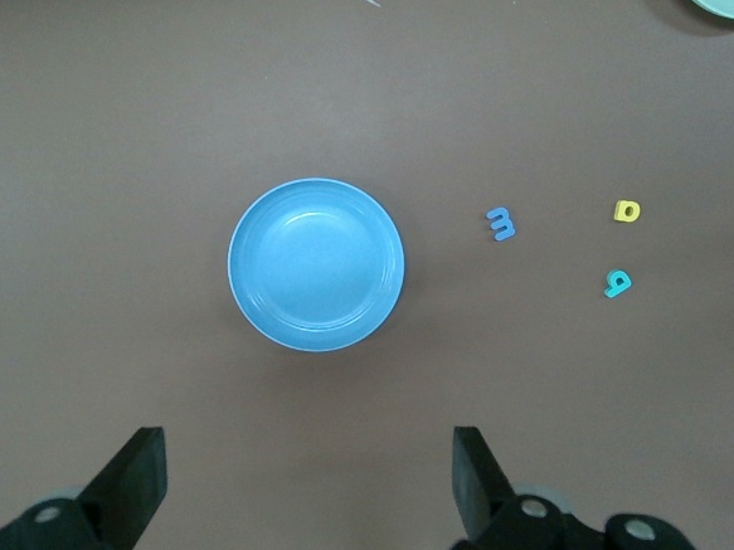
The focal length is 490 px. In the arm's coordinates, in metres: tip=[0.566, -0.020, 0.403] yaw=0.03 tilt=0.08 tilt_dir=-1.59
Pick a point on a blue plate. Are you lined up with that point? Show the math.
Blue plate: pixel (316, 254)
Where the gripper would land: (333, 249)
Error right in the picture ≈ -0.019 m
Error up in the picture ≈ -0.005 m
Picture right, in the arm's axes = (cos(yaw), sin(yaw)) = (cos(0.03), sin(0.03)) = (1.000, 0.030)
Picture up, in the arm's axes = (-sin(yaw), cos(yaw)) = (-0.030, 1.000)
Move = error right * picture right + error up * picture up = -0.019 * (1.000, 0.030) + (-0.005) * (-0.030, 1.000) = (-0.019, -0.006) m
New position = tip + move = (0.566, -0.020) + (-0.019, -0.006) = (0.547, -0.026) m
Distance to move = sqrt((-0.019)^2 + (-0.006)^2) = 0.01992 m
Lined up (within 0.02 m)? 0.01992 < 0.02, so yes
